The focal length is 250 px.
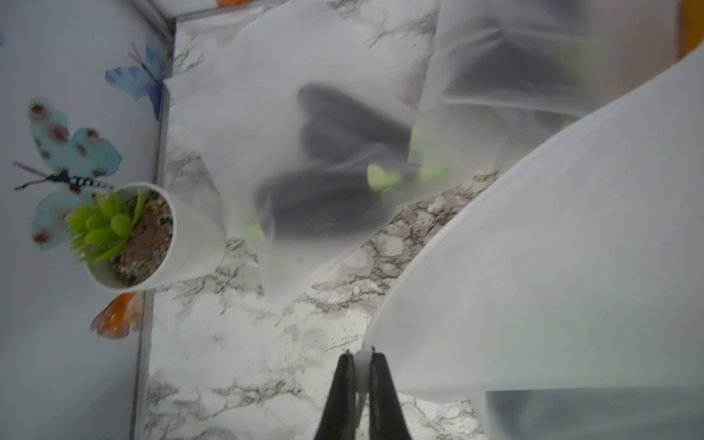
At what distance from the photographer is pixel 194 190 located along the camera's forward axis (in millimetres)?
320

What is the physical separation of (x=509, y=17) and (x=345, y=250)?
28.6 cm

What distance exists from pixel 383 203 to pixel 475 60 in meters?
0.17

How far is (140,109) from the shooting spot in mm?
379

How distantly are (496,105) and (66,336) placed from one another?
517 mm

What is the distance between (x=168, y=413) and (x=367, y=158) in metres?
0.34

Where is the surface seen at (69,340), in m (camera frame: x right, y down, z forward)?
(-0.325, 0.123, 0.280)

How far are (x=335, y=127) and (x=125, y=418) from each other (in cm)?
41.2

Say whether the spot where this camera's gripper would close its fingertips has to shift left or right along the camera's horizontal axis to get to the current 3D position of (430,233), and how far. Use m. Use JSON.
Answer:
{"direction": "right", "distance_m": 0.083}

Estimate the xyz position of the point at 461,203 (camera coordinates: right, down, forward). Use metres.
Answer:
(0.117, -0.021, 0.272)

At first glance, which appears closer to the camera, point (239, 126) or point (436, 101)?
point (436, 101)

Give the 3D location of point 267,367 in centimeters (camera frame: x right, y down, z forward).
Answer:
(-9.6, 14.6, 26.9)

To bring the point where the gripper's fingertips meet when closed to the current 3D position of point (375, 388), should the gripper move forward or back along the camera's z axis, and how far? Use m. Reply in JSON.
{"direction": "back", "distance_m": 0.018}

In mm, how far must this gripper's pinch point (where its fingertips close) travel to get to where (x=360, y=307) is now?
175

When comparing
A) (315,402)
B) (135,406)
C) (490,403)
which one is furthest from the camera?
(135,406)

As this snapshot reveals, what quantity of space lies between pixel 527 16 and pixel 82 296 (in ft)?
1.90

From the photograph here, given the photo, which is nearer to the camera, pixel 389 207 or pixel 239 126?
pixel 389 207

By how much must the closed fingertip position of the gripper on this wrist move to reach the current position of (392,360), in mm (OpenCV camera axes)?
(23, 30, 59)

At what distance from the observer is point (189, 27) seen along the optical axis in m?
0.37

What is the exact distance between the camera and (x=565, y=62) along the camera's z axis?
24.2cm

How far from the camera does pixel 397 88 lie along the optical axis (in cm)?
30.4

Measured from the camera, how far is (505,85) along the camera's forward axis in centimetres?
24.3

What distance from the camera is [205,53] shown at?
1.174ft

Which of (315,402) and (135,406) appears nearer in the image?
(315,402)

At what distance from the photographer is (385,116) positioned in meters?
0.27

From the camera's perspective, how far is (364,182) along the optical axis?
0.25 m

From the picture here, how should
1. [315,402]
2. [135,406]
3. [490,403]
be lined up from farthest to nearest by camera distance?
[135,406] → [315,402] → [490,403]
